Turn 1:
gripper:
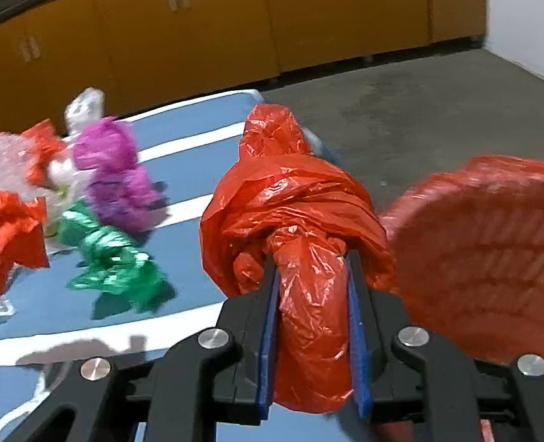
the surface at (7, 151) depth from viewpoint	30.7 centimeters.
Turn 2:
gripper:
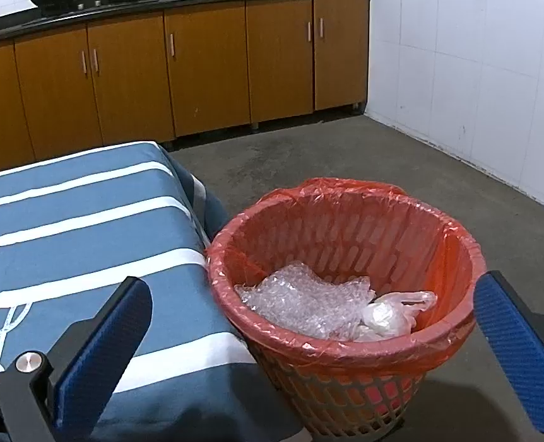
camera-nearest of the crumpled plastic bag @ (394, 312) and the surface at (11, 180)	The crumpled plastic bag @ (394, 312).
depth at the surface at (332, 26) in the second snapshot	189.8 centimeters.
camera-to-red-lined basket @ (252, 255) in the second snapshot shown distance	44.4 centimeters.
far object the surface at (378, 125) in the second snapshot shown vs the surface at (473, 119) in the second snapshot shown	The surface at (378, 125) in the second snapshot shown.
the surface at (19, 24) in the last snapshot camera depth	168.5 centimeters.
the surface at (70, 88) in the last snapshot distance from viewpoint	156.6 centimeters.
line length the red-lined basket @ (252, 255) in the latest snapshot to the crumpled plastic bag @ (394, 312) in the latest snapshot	16.9 centimeters.
